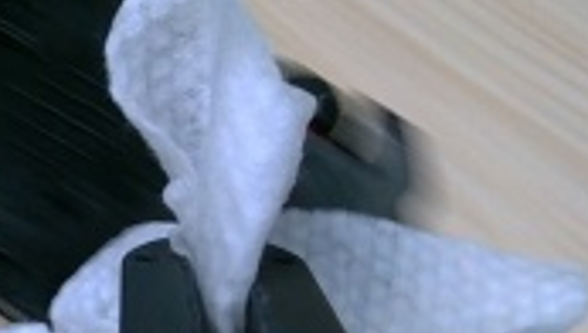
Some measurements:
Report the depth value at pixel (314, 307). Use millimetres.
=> about 85 mm
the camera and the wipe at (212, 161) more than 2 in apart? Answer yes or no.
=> yes
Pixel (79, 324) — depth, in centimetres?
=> about 9.3 cm
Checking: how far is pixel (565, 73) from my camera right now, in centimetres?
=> about 19.7 cm
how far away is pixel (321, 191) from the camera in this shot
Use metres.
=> about 0.125 m
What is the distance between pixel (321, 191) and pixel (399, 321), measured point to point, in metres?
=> about 0.027 m
